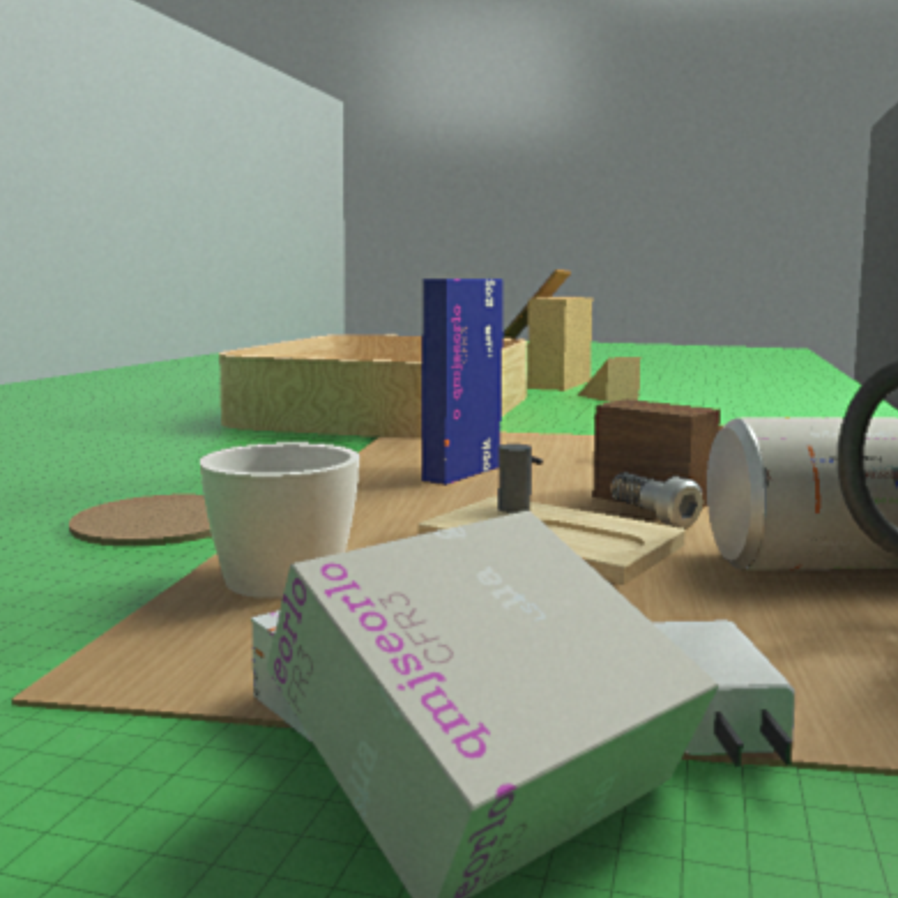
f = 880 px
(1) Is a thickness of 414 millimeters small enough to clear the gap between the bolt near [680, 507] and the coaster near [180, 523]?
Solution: No.
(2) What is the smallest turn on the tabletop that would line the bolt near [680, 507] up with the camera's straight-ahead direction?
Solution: 31 degrees.
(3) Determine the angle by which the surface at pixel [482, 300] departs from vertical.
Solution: 0 degrees.
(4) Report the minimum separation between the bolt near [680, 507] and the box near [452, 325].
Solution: 106 millimeters.
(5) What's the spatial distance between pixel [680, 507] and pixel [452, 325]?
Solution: 173 millimeters.
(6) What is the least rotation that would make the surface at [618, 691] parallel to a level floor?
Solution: 23 degrees.
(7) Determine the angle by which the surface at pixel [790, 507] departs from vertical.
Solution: 4 degrees.
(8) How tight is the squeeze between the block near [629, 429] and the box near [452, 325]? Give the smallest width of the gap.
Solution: 85 millimeters.
